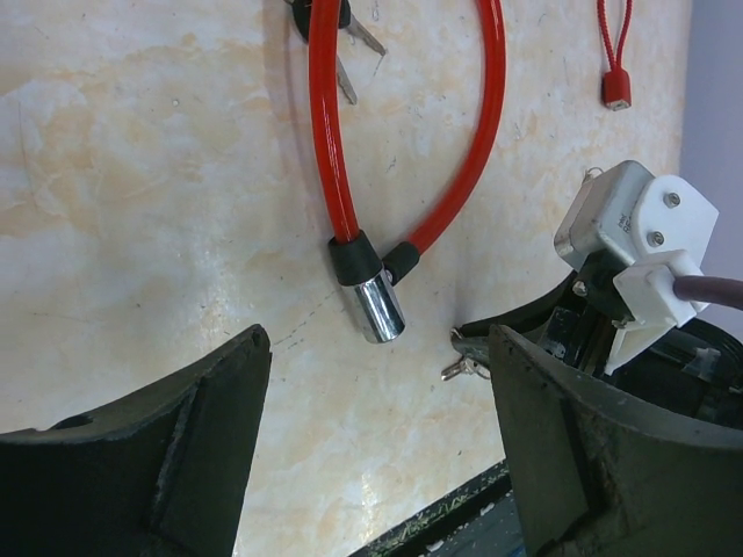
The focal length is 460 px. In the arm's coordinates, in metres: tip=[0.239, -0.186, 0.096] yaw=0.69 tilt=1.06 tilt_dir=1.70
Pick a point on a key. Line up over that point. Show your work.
Key: at (377, 49)
Where the gripper would land: (258, 315)
Offset right in the picture ~ 0.069 m
Offset up in the picture ~ 0.140 m
Picture right, in the arm's axes = (cos(yaw), sin(yaw)) = (cos(0.69), sin(0.69)) = (0.771, 0.637)
Picture up, in the arm's axes = (-sin(yaw), cos(yaw)) = (-0.637, 0.771)
Move = offset right * picture right + offset up * picture up = 0.069 * (0.771, 0.637) + 0.140 * (-0.637, 0.771) = (-0.036, 0.152) m
New position = tip + move = (0.239, -0.186) + (-0.036, 0.152) = (0.203, -0.034) m
Distance to move = sqrt((-0.036)**2 + 0.152**2) = 0.156 m
Lined up before the move (within 0.02 m)? 0.156 >= 0.02, so no
